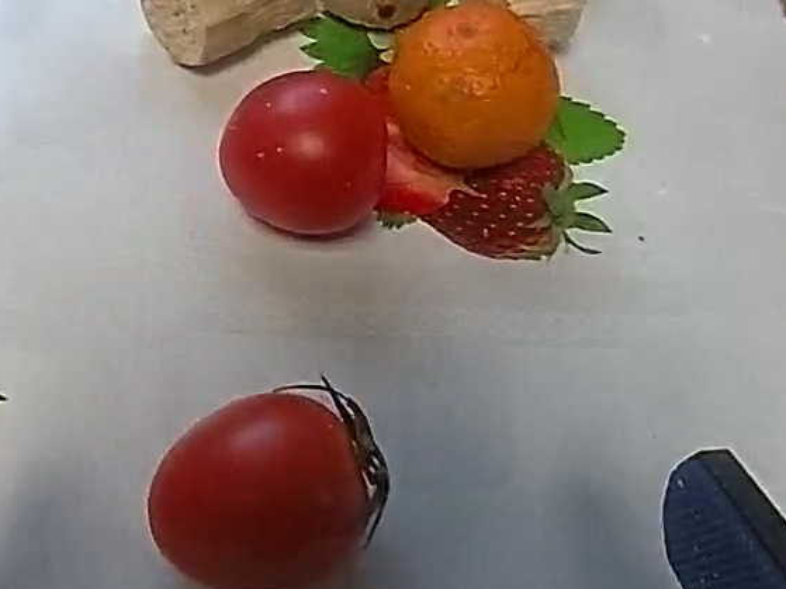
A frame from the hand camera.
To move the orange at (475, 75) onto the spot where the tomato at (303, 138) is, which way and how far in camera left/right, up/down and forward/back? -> 3.5 centimetres left, 1.4 centimetres down, 1.1 centimetres back
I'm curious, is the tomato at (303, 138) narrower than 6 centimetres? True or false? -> true
